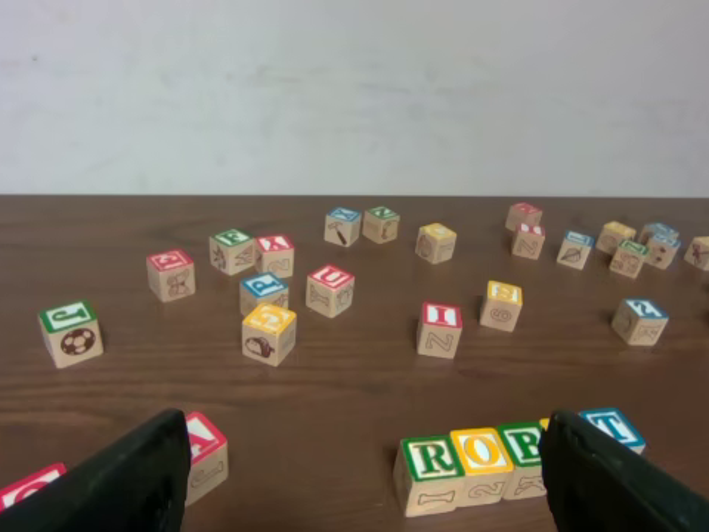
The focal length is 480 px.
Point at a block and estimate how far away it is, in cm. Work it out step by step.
Pixel: (68, 322)
Edge pixels: (63, 306), (80, 361)
Size in the image = √((80 − 63)² + (361 − 306)²) = 58 px
True size ≈ 4.0 cm
Depth = focal length × true size ÷ size in the image = 480 × 4.0 ÷ 58 = 33.1 cm
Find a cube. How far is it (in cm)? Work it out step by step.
Pixel: (268, 330)
Edge pixels: (259, 361), (277, 306)
Size in the image = √((277 − 259)² + (361 − 306)²) = 58 px
True size ≈ 4.2 cm
Depth = focal length × true size ÷ size in the image = 480 × 4.2 ÷ 58 = 34.8 cm
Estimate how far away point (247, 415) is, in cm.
30.9
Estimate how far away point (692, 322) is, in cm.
47.1
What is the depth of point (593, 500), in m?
0.072
